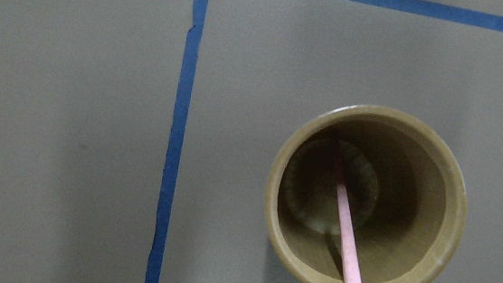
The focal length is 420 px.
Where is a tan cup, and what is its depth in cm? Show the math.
Position in the image: (270, 210)
Opposite edges: (266, 205), (466, 205)
Apparent size = 466 − 266 = 200 px
Real size ≈ 8.3 cm
Distance = focal length × real size / apparent size = 420 × 8.3 / 200 = 17.4 cm
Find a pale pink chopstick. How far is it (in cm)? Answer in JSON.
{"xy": [348, 237], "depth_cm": 19.5}
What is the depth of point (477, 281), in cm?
30.7
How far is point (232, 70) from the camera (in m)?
0.290
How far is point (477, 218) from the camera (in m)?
0.304
